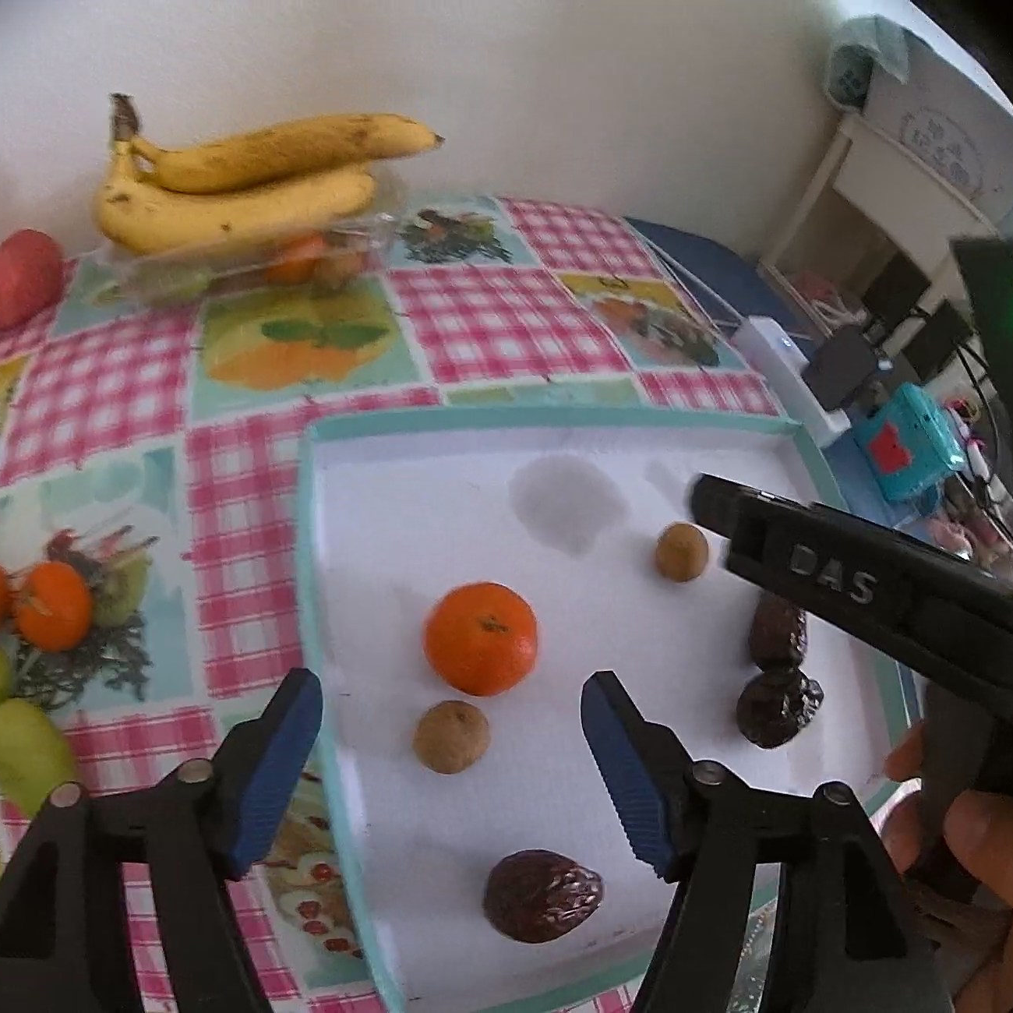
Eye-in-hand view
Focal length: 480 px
1. the spot where the orange near <479, 631> is: what camera-relative move (left/right, up/down, forward/back) gets the tray near <410, 504> there?
Right by 2.6 cm, then down by 4.5 cm, then back by 5.1 cm.
2. width of the orange near <479, 631> less than 2 cm?
No.
